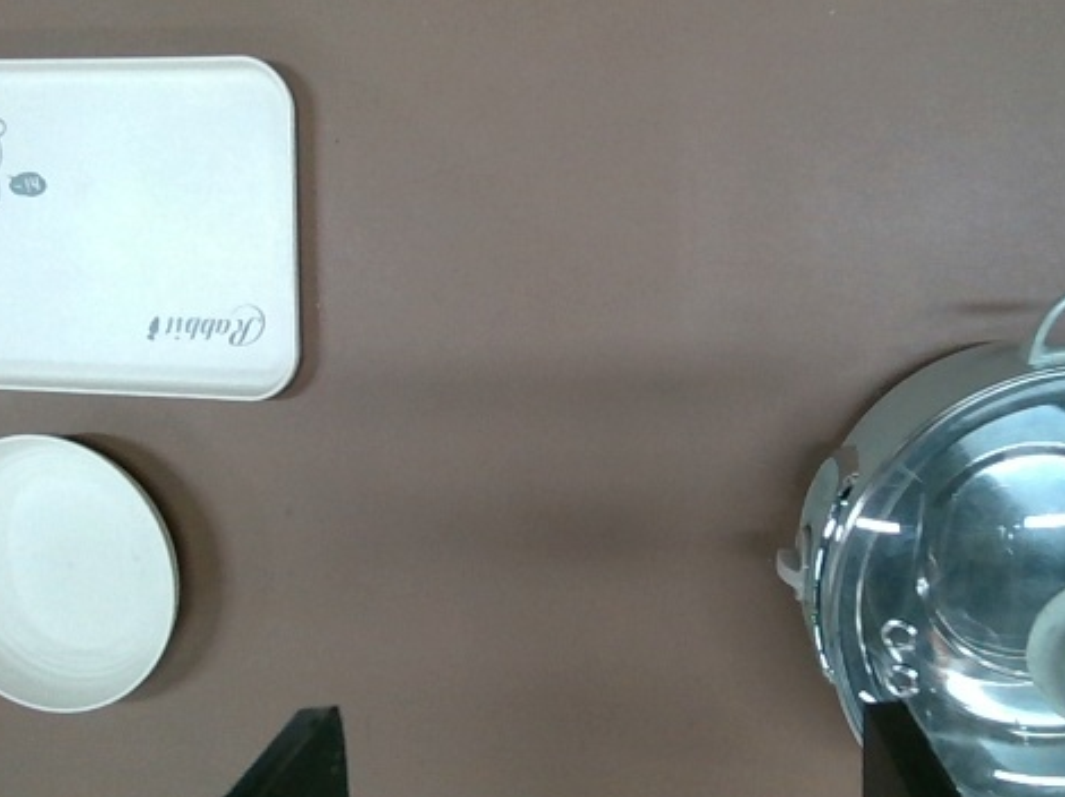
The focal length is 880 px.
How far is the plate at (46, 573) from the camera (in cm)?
62.6
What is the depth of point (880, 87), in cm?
50.5
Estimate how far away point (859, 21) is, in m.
0.502
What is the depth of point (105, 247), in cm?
58.8
